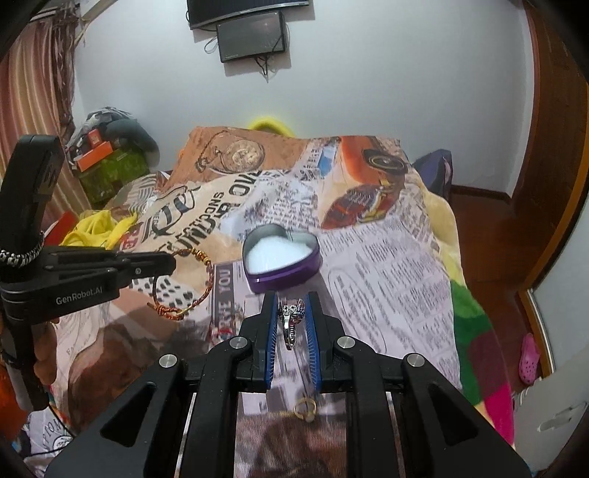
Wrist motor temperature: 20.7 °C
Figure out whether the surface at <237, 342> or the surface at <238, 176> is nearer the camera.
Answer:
surface at <237, 342>
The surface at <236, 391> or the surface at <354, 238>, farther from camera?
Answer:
surface at <354, 238>
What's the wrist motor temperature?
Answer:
20.7 °C
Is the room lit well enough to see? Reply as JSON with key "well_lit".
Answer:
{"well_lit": true}
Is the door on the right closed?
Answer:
No, it's open.
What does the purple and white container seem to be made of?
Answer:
It seems to be made of plastic.
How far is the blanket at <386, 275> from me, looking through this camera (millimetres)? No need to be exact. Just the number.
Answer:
257
